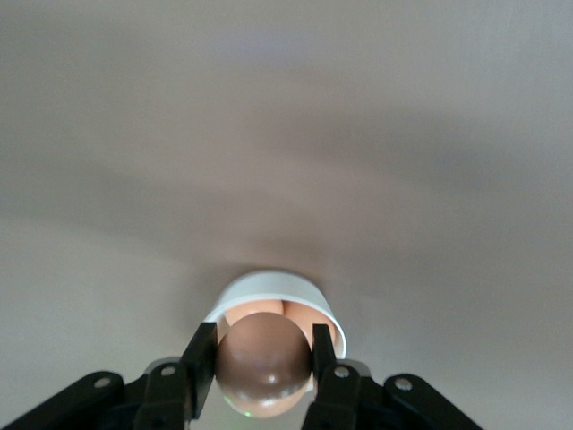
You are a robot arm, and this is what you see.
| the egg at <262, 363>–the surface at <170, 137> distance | 16.6 cm |
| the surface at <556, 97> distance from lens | 22.6 cm |
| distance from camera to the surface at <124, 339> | 33.1 cm |
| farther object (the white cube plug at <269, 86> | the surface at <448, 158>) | not in frame |
